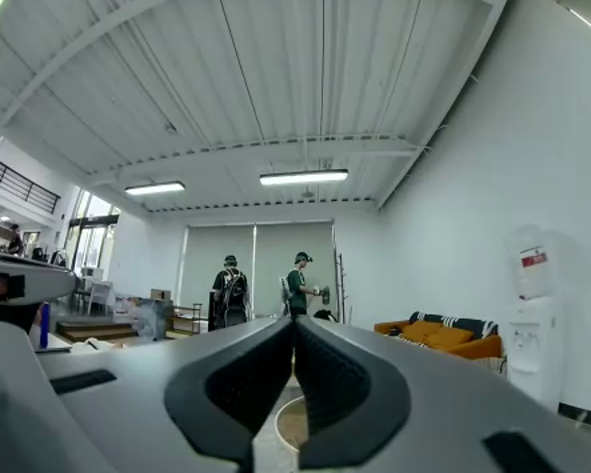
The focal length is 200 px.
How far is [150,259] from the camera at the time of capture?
4.461 m

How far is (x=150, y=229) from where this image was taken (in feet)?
15.340

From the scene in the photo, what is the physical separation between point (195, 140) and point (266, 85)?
1270 mm

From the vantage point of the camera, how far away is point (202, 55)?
4.170 ft

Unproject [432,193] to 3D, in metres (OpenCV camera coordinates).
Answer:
(1.805, -0.533, 2.292)

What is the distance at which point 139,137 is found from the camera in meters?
2.133

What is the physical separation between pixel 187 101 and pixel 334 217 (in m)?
3.465

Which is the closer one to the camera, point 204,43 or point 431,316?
point 204,43

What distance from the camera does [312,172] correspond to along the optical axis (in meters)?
2.591

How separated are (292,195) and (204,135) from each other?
2160mm

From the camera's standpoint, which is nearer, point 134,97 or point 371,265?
point 134,97

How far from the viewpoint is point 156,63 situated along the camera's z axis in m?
1.241

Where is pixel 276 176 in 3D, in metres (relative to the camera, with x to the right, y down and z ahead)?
(-0.255, -0.813, 2.628)

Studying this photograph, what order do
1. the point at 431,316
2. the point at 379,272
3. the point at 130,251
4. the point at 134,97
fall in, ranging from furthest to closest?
the point at 130,251 → the point at 379,272 → the point at 431,316 → the point at 134,97

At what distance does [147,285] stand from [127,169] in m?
2.975

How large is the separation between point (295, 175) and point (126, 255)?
5.247 metres

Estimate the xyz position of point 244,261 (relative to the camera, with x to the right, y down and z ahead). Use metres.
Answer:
(-1.148, 0.583, 4.478)

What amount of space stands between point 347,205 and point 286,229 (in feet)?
4.912

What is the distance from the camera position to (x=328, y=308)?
13.136 feet

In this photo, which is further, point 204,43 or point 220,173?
point 220,173

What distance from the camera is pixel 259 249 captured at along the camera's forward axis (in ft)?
14.884

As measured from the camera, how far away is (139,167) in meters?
2.652

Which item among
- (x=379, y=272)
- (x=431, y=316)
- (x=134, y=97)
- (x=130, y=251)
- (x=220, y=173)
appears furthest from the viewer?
(x=130, y=251)
